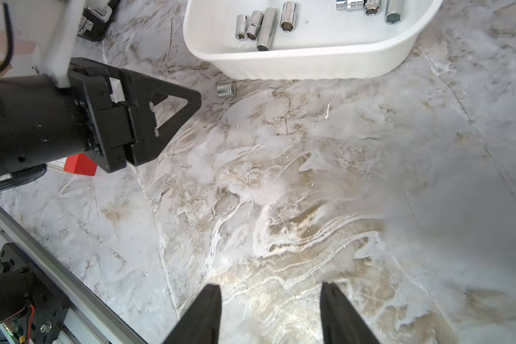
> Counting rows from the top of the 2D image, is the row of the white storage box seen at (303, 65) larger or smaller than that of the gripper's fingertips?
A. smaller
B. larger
A
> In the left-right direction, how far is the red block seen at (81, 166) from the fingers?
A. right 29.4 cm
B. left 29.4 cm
B
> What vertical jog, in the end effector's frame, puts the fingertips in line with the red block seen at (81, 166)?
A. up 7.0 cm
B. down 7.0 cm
B
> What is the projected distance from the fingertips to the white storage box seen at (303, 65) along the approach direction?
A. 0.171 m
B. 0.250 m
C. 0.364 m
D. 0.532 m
A
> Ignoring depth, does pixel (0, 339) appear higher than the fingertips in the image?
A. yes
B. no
B
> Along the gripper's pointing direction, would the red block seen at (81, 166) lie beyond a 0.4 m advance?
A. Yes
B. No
B
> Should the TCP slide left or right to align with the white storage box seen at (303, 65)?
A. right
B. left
A
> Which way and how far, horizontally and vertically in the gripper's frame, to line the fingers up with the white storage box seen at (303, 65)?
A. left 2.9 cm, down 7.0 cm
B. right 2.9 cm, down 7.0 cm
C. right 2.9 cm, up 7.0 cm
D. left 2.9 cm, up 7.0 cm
C
